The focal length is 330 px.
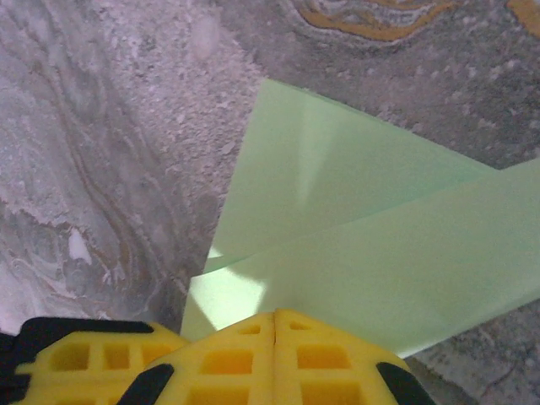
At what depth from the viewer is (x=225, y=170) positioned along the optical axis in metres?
0.105

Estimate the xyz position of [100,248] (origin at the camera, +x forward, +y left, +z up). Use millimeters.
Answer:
(156, 81, -22)

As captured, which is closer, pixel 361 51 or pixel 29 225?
pixel 361 51

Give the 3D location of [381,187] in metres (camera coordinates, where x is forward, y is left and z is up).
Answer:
(0.076, -0.025, 0.003)

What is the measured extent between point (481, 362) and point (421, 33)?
2.86 inches

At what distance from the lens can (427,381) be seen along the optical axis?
3.14 inches

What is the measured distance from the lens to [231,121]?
0.100 metres

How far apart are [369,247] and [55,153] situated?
0.163 metres

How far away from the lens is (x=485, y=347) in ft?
0.235

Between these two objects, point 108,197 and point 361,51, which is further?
point 108,197

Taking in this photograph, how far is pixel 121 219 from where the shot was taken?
0.465ft

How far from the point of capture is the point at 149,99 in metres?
0.119

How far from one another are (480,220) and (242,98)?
0.224 ft

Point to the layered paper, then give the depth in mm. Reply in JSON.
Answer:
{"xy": [371, 228], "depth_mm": 78}

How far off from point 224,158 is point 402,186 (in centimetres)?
5.4

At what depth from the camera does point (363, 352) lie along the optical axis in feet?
0.220

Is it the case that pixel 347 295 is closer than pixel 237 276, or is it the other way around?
pixel 347 295

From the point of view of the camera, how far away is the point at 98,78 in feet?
0.443
